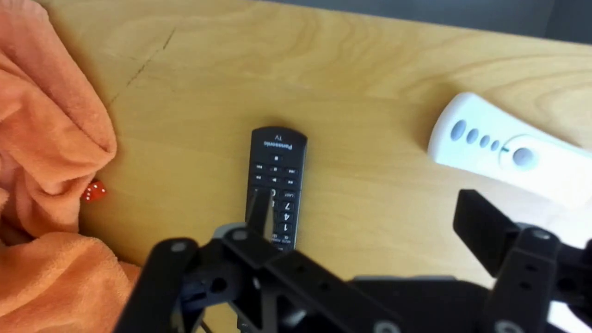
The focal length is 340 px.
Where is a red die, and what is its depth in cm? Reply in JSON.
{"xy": [94, 191], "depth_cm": 34.8}
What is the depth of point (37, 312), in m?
0.301
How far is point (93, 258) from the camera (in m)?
0.329
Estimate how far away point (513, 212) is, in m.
0.305
